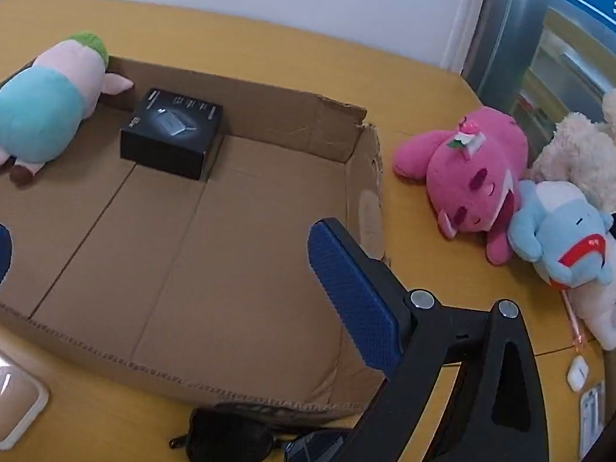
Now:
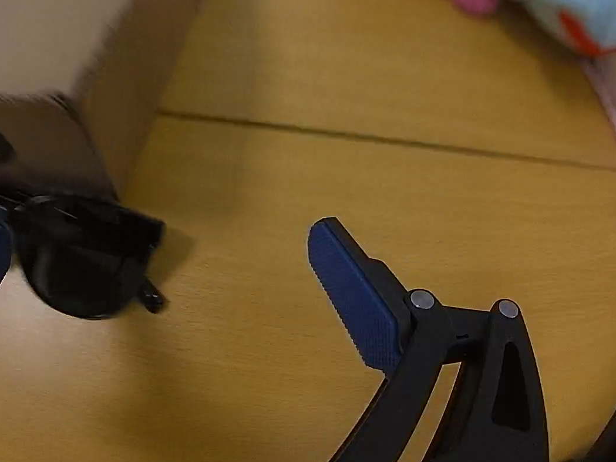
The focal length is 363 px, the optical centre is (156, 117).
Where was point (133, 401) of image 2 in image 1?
out of view
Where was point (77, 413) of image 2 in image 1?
out of view
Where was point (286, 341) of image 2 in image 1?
out of view
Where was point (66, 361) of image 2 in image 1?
out of view
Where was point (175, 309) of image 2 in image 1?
out of view
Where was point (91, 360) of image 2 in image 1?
out of view
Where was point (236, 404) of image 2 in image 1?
out of view
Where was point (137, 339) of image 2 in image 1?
out of view
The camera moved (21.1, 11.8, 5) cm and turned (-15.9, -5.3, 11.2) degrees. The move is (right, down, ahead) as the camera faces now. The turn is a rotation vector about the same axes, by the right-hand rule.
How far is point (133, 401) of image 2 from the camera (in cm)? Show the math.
Same point in image 1: out of view, so can't triangulate
Depth by eye: about 10.7 cm
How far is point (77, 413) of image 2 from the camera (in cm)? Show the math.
Same point in image 1: out of view, so can't triangulate
Depth by eye: about 10.5 cm
